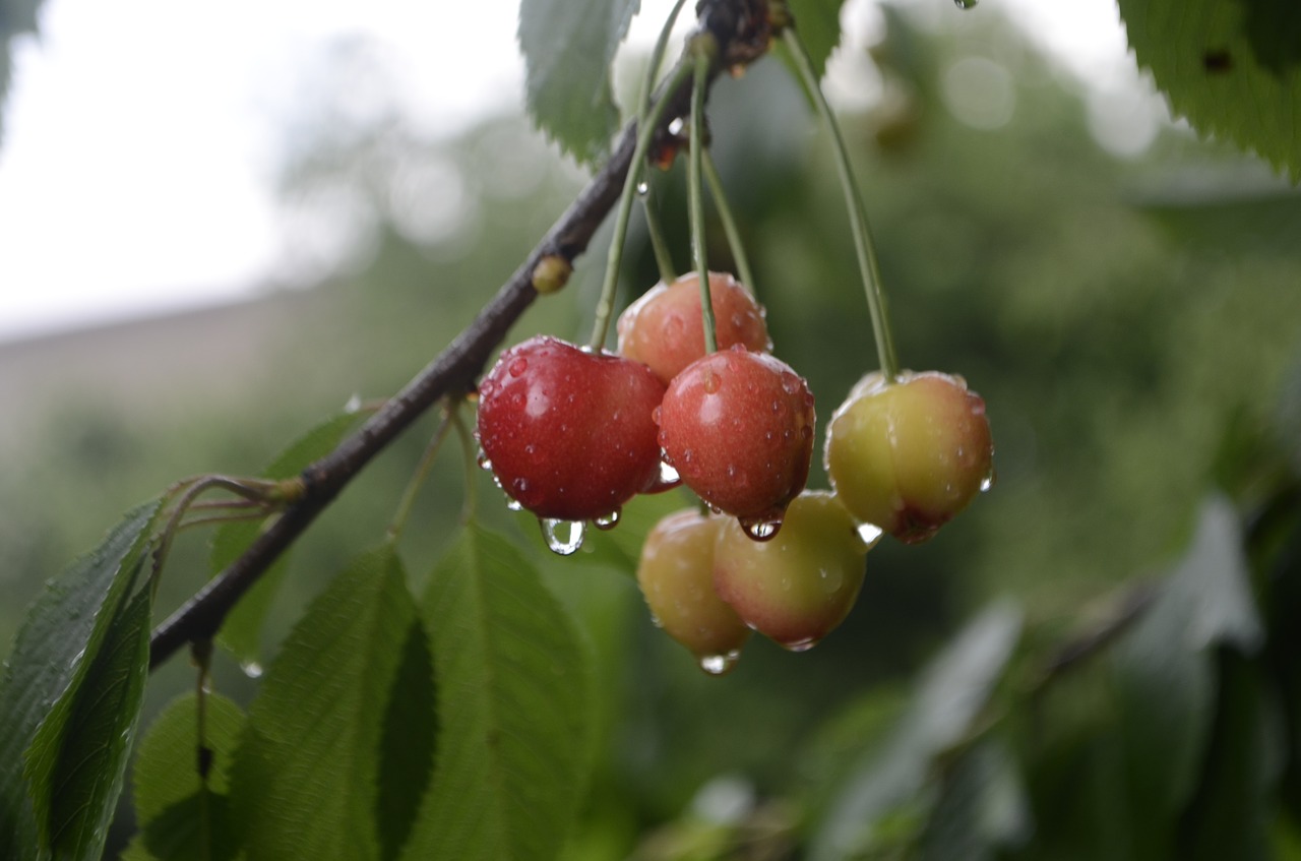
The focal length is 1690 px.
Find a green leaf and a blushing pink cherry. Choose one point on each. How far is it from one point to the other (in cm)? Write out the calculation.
Green leaf: pixel (246, 532), depth ≈ 21.6 cm
Blushing pink cherry: pixel (683, 325), depth ≈ 19.4 cm
Offset in the image plane ≈ 6.1 cm
Depth offset = 21.6 - 19.4 = 2.2 cm
Straight-line distance = √(offset in the image plane² + depth offset²) = √(6.1² + 2.2²) = 6.5 cm
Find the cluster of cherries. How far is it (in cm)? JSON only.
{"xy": [732, 465], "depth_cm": 17.5}
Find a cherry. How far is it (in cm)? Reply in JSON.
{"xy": [569, 428], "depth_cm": 18.1}
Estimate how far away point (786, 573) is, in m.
0.192
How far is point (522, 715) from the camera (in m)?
0.226
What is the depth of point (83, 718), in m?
0.179
